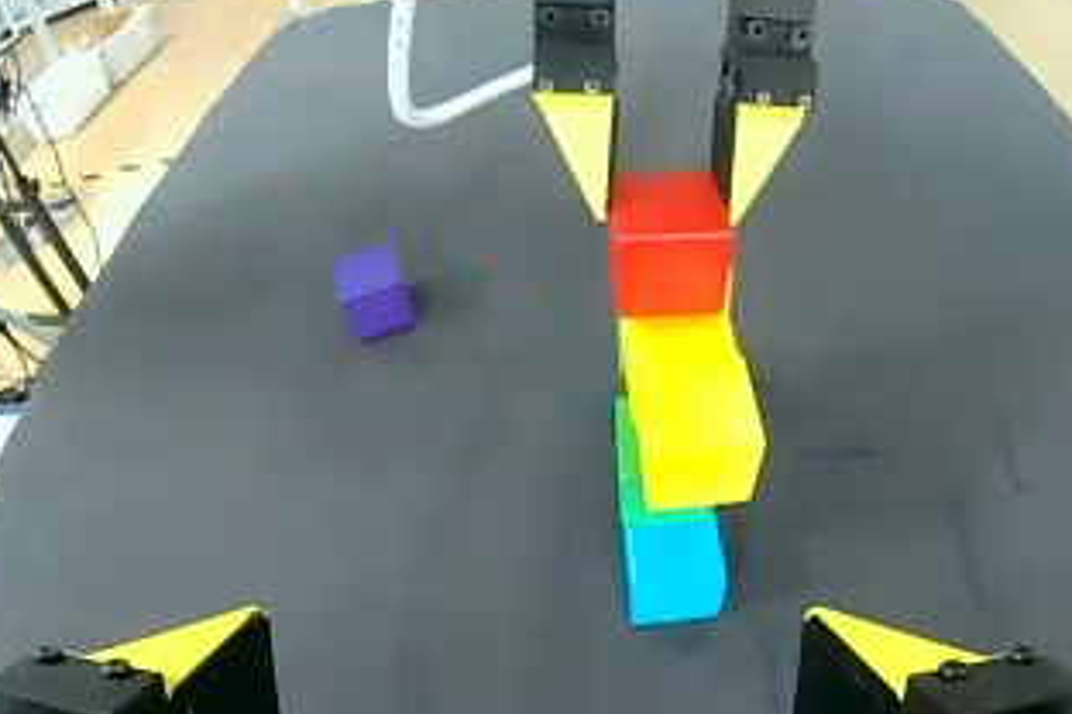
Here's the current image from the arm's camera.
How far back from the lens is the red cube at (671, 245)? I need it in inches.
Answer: 7.3 inches
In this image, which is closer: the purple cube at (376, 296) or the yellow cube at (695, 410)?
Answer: the yellow cube
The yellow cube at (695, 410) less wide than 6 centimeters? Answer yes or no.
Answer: yes
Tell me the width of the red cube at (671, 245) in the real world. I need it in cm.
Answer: 3.2 centimeters
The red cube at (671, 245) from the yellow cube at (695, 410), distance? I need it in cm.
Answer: 4.3 centimeters
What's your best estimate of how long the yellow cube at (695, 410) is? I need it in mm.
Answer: 54 millimeters
